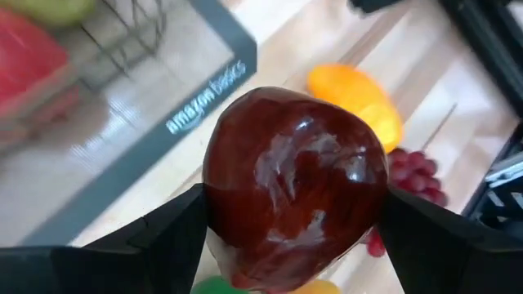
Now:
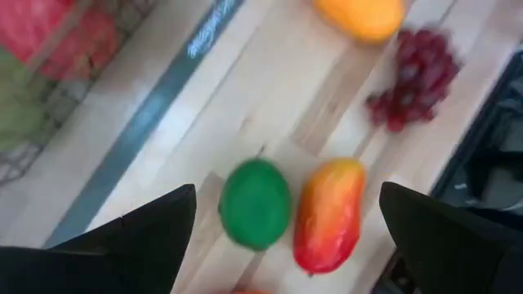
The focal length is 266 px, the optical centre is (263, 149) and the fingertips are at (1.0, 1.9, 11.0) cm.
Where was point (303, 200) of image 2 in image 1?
out of view
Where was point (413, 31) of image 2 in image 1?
[408, 152]
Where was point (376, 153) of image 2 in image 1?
[350, 270]
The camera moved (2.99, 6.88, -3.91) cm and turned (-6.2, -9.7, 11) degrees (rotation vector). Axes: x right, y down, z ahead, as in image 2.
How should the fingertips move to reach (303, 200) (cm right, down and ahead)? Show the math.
Same point in image 1: out of view, so can't triangulate
Depth: about 26.3 cm
Right of the camera = (x - centre x) * depth / focal length = (303 - 263) * 26.3 / 266 = 4.0 cm
Down from the camera = (y - centre y) * depth / focal length = (200 - 149) * 26.3 / 266 = 5.0 cm
From the fingertips = (right, down, depth) - fingertips = (4.0, 5.0, 26.3) - (1.0, 1.9, 11.0) = (3.0, 3.1, 15.3) cm
Is that point where the fingertips would close? no
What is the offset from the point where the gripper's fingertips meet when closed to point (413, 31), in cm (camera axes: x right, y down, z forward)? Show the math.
Same point in image 1: (408, 152)
Lens distortion: small
With the camera's turn undone = (408, 152) rotated by (6.2, 9.7, -11) degrees = (469, 86)
Shift in x = 469 - 413 = 56 px
Pixels from centre = 469 - 263 = 206 px
Depth = (focal length * move right - pixels from centre * move ahead) / shift = (266 * 2.99 - 206 * (-3.91)) / 56 = (795.34 - (-805.46)) / 56 = 1600.8 / 56 = 28.6 cm
Right of the camera: about 16.4 cm
Down from the camera: about -12.9 cm
From the fingertips = (right, down, depth) - fingertips = (16.4, -12.9, 28.6) - (1.0, 1.9, 11.0) = (15.4, -14.8, 17.6) cm
Is that point where the fingertips would close? no
